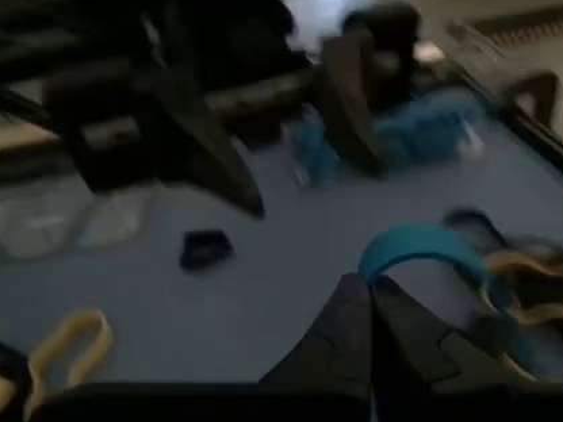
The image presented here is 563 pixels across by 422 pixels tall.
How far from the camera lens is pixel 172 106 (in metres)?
0.20

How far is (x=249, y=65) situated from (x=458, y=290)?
251 millimetres

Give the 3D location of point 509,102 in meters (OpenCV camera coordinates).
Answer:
(0.291, -0.139, 0.537)

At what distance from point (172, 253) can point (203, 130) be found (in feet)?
0.90

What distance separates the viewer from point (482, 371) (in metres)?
0.06

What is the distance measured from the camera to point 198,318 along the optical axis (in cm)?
37.9

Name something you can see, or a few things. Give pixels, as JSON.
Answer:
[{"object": "teal-blue rubber band", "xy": [421, 254]}]

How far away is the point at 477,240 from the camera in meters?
0.39

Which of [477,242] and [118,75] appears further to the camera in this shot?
[477,242]

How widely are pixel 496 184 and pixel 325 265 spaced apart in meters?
0.21

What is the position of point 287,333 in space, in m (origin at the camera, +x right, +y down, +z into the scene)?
(0.006, 0.098, 0.352)

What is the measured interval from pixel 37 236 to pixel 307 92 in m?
0.39

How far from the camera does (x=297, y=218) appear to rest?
45.8 cm

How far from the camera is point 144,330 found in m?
0.38

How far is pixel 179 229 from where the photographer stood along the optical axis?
47.4 cm

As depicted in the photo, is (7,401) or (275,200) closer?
(7,401)

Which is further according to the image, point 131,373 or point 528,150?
point 528,150

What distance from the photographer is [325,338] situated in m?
0.07
